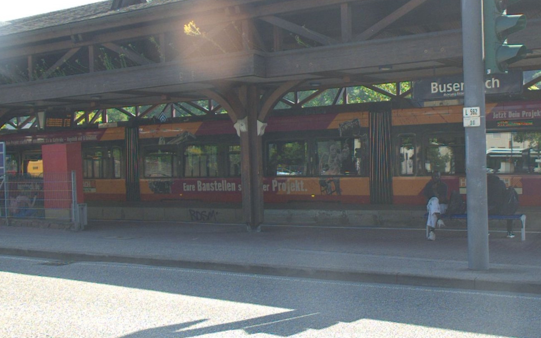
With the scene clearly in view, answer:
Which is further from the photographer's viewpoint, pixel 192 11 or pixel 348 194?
pixel 348 194

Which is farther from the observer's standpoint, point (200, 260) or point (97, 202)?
point (97, 202)

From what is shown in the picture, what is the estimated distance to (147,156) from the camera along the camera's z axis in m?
30.4

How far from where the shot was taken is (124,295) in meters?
8.49

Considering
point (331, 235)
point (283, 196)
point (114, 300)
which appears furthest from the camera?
point (283, 196)

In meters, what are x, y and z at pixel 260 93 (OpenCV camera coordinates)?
(-0.25, -1.74, 16.39)

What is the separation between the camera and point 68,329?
22.1ft

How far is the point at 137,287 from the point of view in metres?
8.98

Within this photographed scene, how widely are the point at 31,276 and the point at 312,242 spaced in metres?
5.02

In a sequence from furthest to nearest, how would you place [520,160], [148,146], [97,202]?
1. [97,202]
2. [148,146]
3. [520,160]

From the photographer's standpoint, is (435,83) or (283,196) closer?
(435,83)

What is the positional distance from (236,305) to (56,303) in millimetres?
2137

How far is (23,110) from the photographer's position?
742 inches

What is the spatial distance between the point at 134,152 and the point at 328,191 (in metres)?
9.21

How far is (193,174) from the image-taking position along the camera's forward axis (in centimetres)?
2828

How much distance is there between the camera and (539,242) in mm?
11607

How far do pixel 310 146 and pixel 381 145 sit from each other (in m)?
2.69

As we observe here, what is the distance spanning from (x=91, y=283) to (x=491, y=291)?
527 centimetres

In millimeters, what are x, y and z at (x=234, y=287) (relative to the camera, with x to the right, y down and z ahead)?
(-467, 1473, 8862)

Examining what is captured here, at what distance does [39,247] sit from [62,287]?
13.4ft

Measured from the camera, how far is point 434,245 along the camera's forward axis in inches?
467

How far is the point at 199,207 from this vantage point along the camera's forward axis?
23.4 meters

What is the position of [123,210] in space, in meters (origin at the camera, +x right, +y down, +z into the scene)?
(-5.30, 1.43, 24.79)
